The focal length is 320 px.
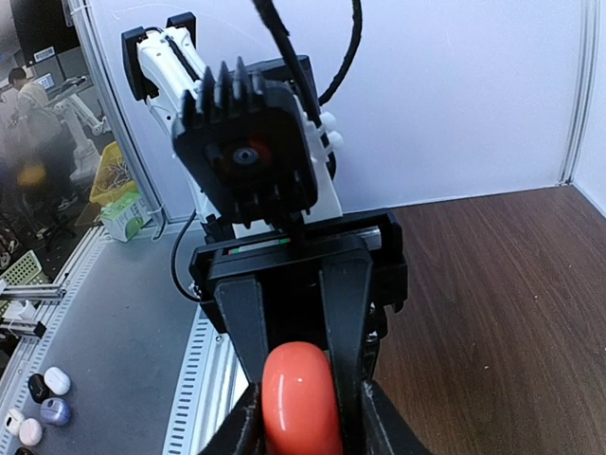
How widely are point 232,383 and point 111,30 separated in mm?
648

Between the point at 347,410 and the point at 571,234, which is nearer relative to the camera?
the point at 347,410

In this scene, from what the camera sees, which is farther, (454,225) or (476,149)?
(476,149)

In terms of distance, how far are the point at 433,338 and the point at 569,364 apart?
0.673 feet

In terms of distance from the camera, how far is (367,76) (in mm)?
533

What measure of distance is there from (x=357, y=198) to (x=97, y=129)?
1.004m

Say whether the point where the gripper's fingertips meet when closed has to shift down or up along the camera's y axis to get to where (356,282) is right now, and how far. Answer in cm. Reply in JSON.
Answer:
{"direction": "up", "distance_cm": 3.4}

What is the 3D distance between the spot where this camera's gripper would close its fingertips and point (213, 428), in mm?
336

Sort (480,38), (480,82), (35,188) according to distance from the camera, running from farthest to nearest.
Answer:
(35,188), (480,82), (480,38)

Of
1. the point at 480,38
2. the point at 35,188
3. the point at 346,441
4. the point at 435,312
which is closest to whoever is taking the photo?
the point at 346,441

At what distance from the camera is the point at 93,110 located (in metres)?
0.979

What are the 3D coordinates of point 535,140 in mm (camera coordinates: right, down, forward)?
(522, -194, 591)

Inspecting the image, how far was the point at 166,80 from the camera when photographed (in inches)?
11.12

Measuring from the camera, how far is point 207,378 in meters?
0.396

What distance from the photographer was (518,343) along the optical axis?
0.351 meters

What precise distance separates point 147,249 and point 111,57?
419mm

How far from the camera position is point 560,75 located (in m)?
0.492

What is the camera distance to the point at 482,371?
0.337 m

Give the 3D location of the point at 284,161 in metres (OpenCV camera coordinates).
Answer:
(-0.007, -0.018, 0.092)

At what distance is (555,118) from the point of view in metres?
0.553

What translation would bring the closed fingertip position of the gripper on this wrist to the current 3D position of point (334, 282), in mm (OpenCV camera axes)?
(8, -33, 26)

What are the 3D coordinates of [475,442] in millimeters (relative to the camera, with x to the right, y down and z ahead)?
(189, 243, 270)

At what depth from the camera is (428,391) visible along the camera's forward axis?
0.336 metres

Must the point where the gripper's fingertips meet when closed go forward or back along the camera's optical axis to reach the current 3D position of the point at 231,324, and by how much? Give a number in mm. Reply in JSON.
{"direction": "forward", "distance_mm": 24}

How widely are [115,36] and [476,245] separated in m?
0.771

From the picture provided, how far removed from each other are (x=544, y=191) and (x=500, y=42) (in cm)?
34.2

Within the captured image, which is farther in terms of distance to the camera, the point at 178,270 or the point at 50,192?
the point at 50,192
